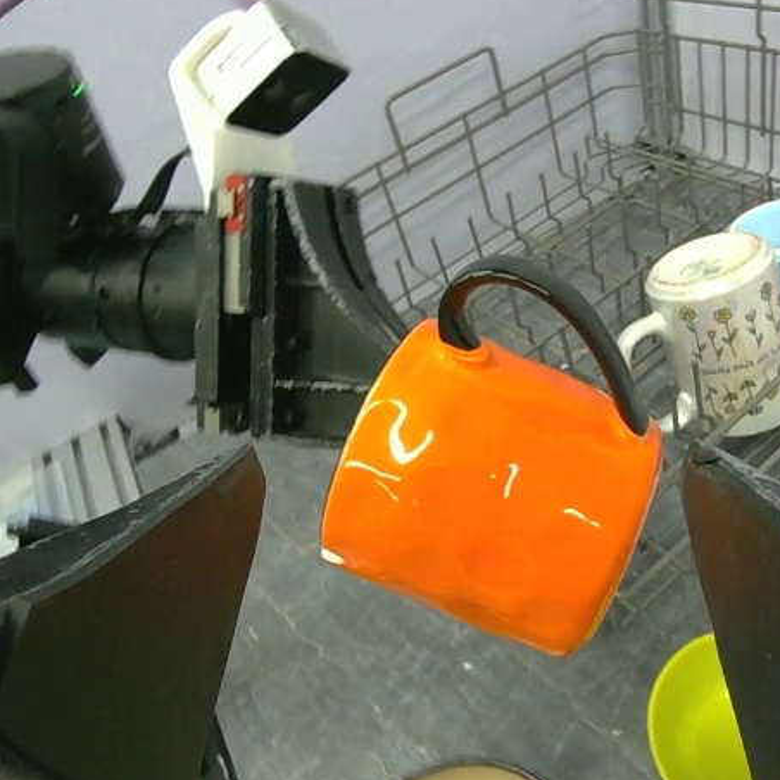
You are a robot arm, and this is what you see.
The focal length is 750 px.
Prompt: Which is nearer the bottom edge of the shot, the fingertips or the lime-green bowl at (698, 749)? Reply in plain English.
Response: The lime-green bowl at (698, 749) is nearer the bottom of the shot than the fingertips.

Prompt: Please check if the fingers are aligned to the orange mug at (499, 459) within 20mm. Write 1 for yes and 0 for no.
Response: 0

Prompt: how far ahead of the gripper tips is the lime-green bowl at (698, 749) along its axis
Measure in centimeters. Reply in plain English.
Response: The gripper's remaining advance to be level with the lime-green bowl at (698, 749) is 2.0cm.

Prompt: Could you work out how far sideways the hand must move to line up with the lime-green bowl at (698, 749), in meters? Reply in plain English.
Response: The left/right gap between the gripper fingers and the lime-green bowl at (698, 749) measures 0.126m to the right.

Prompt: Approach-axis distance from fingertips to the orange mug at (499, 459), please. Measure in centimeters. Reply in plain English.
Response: The fingertips would draw even with the orange mug at (499, 459) after a forward move of 3.1cm.

